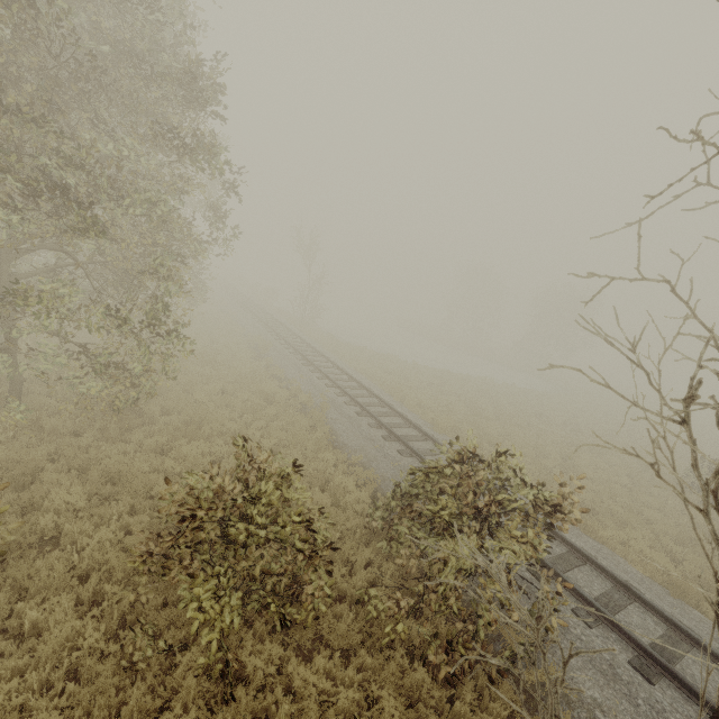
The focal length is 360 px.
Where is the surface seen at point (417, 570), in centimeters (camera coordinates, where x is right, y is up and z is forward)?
(121, -440, 750)

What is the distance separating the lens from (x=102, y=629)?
4969 mm

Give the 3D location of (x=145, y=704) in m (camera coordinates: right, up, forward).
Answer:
(-2.61, -4.22, 4.39)

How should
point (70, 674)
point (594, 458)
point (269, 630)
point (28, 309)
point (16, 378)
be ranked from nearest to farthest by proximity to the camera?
point (70, 674) → point (269, 630) → point (28, 309) → point (16, 378) → point (594, 458)

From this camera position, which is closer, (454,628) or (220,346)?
(454,628)

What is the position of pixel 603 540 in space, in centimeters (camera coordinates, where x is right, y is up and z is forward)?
(706, -524, 1039)

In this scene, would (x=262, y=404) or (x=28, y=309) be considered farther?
(x=262, y=404)

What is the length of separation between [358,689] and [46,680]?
4206 millimetres

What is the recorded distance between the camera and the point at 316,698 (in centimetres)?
467

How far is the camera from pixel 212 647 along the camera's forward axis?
422 centimetres

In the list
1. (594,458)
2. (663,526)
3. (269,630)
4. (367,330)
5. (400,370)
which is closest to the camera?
(269,630)

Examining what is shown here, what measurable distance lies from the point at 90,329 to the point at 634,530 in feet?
49.7

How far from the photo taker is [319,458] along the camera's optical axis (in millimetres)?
11117

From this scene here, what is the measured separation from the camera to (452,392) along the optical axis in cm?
2248

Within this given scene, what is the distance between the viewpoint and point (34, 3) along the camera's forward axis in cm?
489

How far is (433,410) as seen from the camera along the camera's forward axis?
18.8 metres

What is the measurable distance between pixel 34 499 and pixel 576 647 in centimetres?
1043

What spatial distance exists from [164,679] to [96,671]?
2.87 ft

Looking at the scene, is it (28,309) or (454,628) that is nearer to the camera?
(454,628)

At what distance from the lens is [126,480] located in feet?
26.6

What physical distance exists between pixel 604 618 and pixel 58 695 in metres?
9.03

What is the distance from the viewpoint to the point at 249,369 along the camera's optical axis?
1722 centimetres
